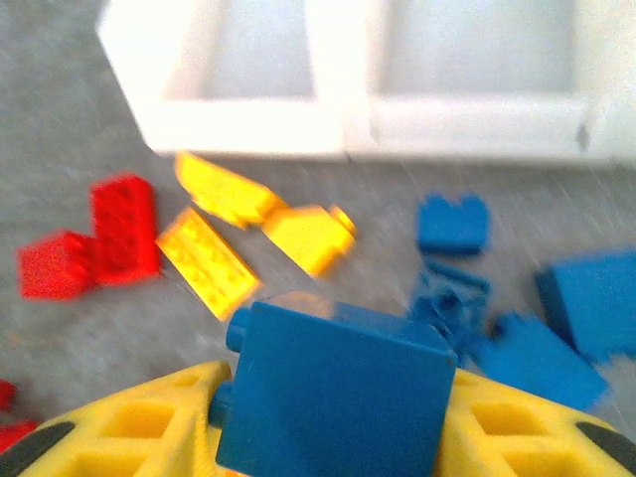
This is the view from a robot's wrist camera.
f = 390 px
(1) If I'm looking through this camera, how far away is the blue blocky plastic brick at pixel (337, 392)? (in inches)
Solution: The depth is 2.7 in.
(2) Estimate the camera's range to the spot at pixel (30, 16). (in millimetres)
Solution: I'd say 332 mm.
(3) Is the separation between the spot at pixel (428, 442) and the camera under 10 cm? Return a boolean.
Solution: true
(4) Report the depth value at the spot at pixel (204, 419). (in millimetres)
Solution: 71 mm.
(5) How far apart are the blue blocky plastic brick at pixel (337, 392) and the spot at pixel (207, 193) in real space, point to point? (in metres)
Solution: It comes to 0.166 m.
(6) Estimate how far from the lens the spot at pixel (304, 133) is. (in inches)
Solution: Maybe 7.8 in.
